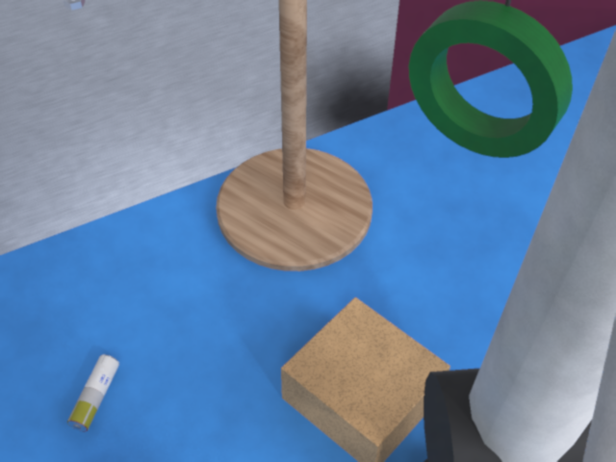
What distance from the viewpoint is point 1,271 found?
2.608 ft

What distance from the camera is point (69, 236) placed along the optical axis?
0.823 metres

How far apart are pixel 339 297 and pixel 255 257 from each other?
3.53 inches

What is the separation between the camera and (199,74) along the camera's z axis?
2158 millimetres

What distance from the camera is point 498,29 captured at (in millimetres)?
519

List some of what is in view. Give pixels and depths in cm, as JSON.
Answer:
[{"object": "battery", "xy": [93, 393], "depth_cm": 69.5}, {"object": "box", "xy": [360, 382], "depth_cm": 66.3}]

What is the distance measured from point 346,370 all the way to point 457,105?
22.9 centimetres

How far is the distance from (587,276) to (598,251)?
1.6cm

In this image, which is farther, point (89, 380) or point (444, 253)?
point (444, 253)

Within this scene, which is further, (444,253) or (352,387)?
(444,253)

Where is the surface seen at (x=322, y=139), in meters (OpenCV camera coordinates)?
(0.016, -0.102, 0.912)

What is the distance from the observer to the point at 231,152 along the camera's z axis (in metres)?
1.981

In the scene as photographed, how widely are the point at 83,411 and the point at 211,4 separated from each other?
184.7cm

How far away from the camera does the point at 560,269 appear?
0.327 meters

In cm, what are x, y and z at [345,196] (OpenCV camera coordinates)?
(3.8, -3.5, 84.0)

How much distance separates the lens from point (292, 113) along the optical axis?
0.726m

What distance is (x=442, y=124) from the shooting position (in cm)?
60.3
